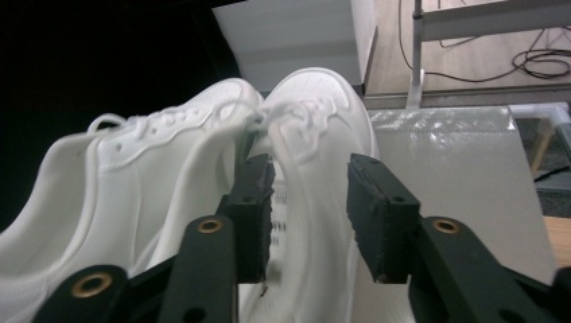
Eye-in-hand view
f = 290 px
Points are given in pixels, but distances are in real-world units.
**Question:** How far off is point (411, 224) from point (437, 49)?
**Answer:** 2.10 m.

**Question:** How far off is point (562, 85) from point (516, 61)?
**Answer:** 0.28 m.

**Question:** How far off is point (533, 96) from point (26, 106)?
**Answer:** 2.03 m.

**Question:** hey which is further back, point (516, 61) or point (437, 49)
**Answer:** Point (437, 49).

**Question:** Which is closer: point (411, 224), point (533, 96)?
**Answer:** Point (411, 224).

